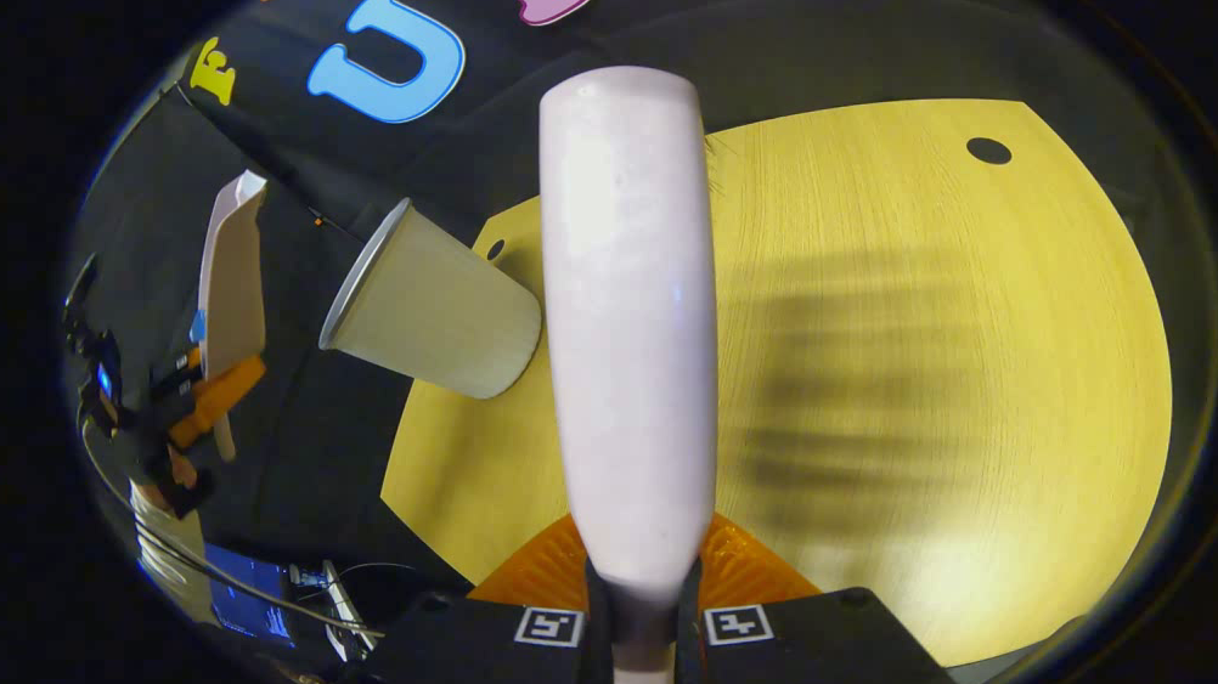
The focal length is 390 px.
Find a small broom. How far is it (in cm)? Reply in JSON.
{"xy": [630, 315], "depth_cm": 7.5}
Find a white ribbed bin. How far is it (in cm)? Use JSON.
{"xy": [435, 315], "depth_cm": 38.0}
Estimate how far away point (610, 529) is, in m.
0.08
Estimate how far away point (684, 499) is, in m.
0.08
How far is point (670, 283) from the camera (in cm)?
7.5
